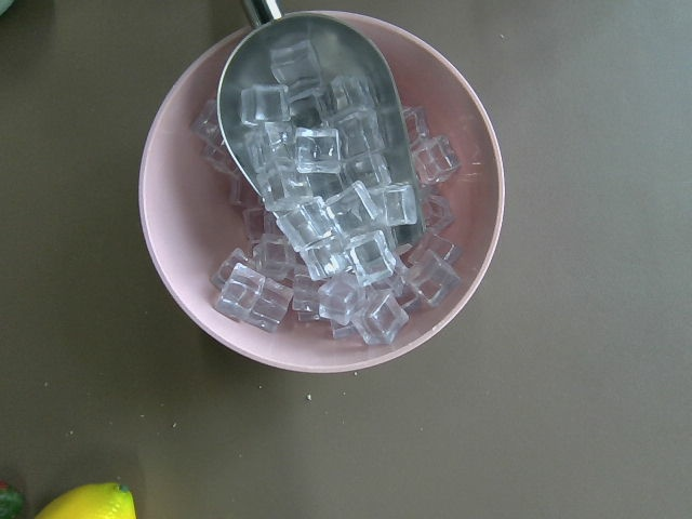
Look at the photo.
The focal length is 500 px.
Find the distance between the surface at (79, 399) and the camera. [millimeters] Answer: 359 mm
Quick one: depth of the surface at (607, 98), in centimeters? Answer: 37.5 cm
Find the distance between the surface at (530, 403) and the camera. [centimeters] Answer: 36.2 cm
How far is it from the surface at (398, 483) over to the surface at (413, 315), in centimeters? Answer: 14.3 cm
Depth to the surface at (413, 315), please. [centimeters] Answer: 29.4 cm
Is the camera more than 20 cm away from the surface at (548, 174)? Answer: yes
